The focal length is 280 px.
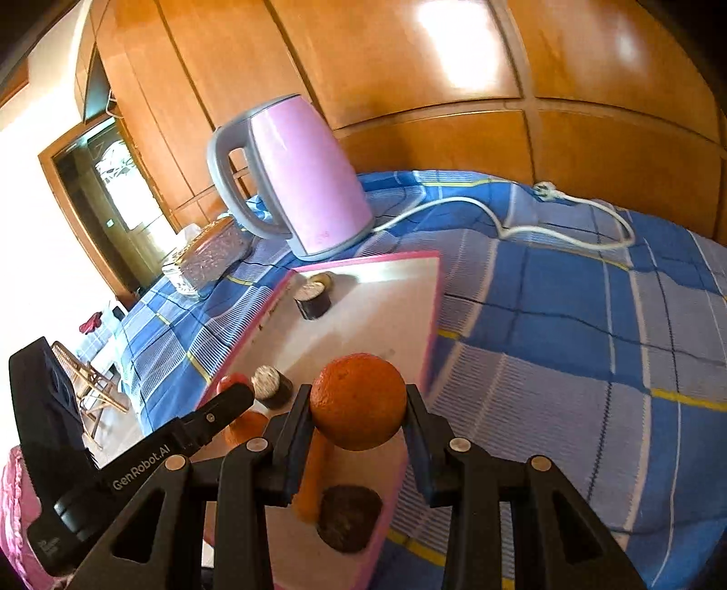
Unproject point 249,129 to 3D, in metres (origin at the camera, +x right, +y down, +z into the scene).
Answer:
(-0.136, -0.238, 0.277)

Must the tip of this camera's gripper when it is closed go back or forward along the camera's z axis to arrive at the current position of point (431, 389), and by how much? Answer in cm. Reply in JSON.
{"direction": "forward", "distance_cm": 6.6}

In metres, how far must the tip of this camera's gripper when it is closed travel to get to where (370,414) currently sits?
0.036

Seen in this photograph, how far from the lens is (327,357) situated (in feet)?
0.825

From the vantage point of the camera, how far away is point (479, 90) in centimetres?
28.5

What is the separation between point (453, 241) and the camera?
310mm

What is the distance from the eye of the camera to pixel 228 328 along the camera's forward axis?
0.364m

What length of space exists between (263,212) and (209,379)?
0.593m

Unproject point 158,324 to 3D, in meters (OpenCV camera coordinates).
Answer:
(-0.435, 0.018, 0.501)

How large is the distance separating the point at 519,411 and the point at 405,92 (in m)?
0.475

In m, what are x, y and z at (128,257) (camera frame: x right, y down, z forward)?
(-3.177, -0.826, 2.846)

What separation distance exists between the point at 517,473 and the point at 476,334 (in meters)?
0.164

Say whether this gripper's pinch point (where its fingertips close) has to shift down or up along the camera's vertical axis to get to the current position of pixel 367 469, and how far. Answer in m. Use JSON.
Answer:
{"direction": "down", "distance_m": 0.063}

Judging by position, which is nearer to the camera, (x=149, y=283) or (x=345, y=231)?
(x=345, y=231)

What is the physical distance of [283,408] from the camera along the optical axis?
22.1 cm

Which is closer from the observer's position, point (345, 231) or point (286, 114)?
point (286, 114)

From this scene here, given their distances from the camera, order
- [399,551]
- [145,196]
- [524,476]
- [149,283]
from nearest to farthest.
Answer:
[524,476] < [399,551] < [145,196] < [149,283]

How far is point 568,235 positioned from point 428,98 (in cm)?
30.2

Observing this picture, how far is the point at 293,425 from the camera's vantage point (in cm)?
8.9

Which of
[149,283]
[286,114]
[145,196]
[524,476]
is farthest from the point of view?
[149,283]

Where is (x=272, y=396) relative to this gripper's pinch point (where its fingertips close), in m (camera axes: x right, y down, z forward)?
(-0.069, 0.028, 0.083)

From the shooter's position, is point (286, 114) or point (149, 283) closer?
point (286, 114)

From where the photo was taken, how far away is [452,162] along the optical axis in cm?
40.5

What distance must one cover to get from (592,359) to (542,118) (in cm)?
35.4

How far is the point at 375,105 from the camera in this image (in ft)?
1.282

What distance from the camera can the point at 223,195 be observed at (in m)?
0.299

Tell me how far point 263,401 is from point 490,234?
29.9 cm
